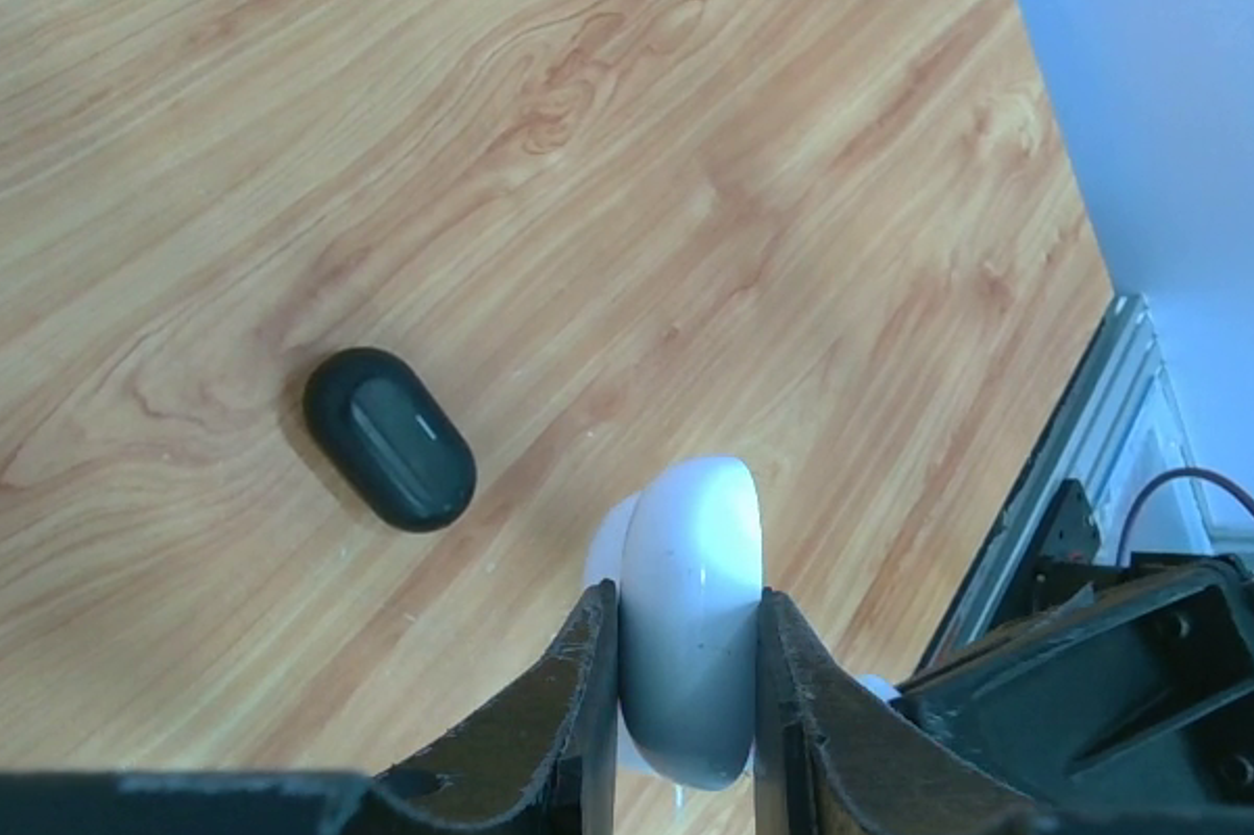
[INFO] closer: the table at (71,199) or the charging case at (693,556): the charging case
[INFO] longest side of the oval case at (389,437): 6.6 cm
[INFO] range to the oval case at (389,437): 28.9 cm
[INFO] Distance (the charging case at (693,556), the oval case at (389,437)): 18.6 cm
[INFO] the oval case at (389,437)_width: 3.8 cm
